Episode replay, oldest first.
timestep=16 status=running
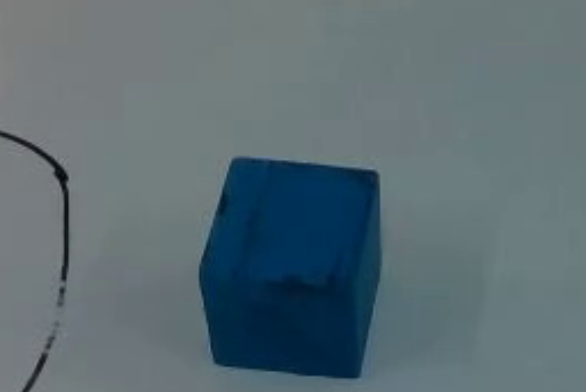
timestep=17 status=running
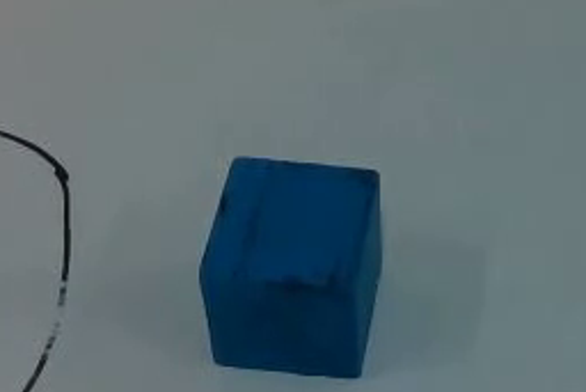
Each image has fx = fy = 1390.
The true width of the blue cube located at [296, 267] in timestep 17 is 5.8 cm.
